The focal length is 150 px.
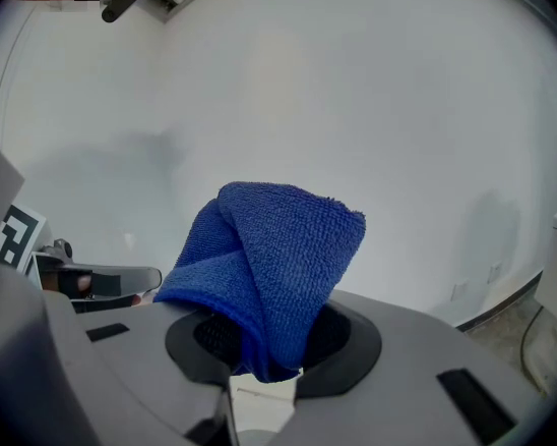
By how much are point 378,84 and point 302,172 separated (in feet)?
1.379

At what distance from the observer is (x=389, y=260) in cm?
49.2

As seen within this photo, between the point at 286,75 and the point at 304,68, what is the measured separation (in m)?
0.072

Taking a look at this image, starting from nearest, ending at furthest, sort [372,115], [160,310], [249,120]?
[160,310] → [372,115] → [249,120]

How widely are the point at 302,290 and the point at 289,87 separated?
61.9cm

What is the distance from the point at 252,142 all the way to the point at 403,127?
0.528 m

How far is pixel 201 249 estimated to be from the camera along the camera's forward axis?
0.099m

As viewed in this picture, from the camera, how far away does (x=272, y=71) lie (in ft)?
1.373

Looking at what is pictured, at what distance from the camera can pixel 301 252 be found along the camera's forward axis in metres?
0.076

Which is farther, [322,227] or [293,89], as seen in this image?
[293,89]

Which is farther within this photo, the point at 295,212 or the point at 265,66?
the point at 265,66

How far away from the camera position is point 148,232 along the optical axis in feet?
1.944

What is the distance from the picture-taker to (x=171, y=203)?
67.5 centimetres

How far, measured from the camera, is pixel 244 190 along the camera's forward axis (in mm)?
96

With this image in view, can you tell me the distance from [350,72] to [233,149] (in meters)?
0.513

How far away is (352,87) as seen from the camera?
372 mm

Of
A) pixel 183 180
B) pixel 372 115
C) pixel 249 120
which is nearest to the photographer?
pixel 372 115

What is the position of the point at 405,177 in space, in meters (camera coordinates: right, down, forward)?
(0.418, -0.141, 0.408)

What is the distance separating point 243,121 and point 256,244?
1.904ft

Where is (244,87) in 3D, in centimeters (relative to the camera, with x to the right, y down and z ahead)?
(-13.3, -52.3, 45.9)

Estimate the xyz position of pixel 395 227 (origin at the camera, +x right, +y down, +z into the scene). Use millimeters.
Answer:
(406, 23, 458)

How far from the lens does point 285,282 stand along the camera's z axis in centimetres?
7.4

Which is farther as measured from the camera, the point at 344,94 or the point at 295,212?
the point at 344,94
